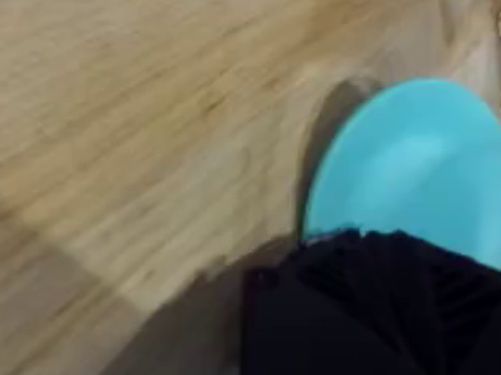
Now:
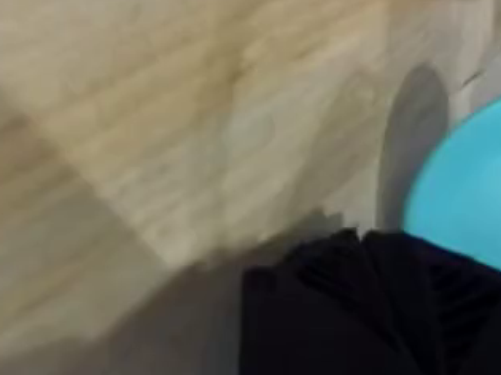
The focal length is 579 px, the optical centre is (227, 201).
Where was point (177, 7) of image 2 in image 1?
[147, 43]
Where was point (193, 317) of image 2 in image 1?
[185, 360]
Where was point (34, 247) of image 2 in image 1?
[16, 302]
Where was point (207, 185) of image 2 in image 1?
[189, 221]
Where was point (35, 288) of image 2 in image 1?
[20, 346]
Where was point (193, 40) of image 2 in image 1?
[165, 75]
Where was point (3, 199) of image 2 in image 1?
out of view
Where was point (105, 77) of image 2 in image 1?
[80, 118]
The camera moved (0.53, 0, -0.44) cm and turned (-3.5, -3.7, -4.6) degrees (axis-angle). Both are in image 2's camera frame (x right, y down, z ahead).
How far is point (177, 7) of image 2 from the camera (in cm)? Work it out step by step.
In image 1: (147, 43)
Lens distortion: small
With the camera's turn undone = (147, 43) rotated by (3.5, 3.7, 4.6) degrees = (198, 1)
Disparity in x = 198 - 177 = 21 px
Pixels from centre = 198 - 227 = -29 px
Depth = (focal length × move right - pixels from centre × move ahead) / disparity = (579 × 0.53 - (-29) × (-0.44)) / 21 = (306.87 - 12.76) / 21 = 294.11 / 21 = 14.0 cm
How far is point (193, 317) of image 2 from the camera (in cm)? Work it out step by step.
In image 1: (185, 360)
Lens distortion: small
With the camera's turn undone = (185, 360) rotated by (3.5, 3.7, 4.6) degrees = (212, 320)
Disparity in x = 212 - 193 = 19 px
Pixels from centre = 212 - 227 = -15 px
Depth = (focal length × move right - pixels from centre × move ahead) / disparity = (579 × 0.53 - (-15) × (-0.44)) / 19 = (306.87 - 6.6) / 19 = 300.27 / 19 = 15.8 cm
